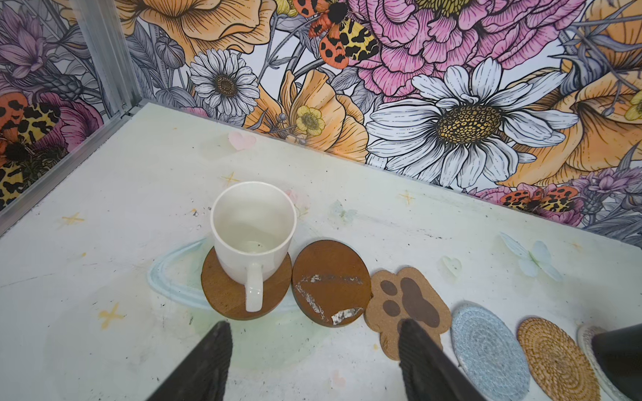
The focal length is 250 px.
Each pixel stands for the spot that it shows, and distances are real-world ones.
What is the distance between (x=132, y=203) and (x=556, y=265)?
723 mm

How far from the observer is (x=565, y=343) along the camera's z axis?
0.374 metres

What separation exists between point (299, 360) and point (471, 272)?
0.308 m

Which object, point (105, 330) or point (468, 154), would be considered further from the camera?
point (468, 154)

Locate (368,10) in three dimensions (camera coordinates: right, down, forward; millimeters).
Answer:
(68, -255, 350)

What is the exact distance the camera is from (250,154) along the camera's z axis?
44.8cm

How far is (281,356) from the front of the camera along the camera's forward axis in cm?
27.7

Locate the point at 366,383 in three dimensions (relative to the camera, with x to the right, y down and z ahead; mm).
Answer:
(50, 191, 283)

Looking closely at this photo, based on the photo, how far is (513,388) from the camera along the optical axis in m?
0.315

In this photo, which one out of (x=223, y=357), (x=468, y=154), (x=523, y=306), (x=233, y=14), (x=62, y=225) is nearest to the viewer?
(x=223, y=357)

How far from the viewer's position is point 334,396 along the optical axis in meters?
0.268

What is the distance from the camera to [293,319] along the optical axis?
0.992ft

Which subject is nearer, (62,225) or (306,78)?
(62,225)

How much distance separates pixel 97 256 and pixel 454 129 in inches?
22.42

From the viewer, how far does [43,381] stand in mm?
219

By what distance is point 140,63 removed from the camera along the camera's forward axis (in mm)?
448

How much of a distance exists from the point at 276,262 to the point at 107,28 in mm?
465

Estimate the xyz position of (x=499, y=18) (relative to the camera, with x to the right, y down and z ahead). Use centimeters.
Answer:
(24.5, -23.4, 34.0)

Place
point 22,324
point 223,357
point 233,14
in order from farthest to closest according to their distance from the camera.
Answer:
1. point 233,14
2. point 22,324
3. point 223,357

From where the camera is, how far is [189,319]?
275 millimetres

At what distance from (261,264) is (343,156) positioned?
35.6 cm

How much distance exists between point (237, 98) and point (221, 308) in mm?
360

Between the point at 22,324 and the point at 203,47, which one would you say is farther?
the point at 203,47
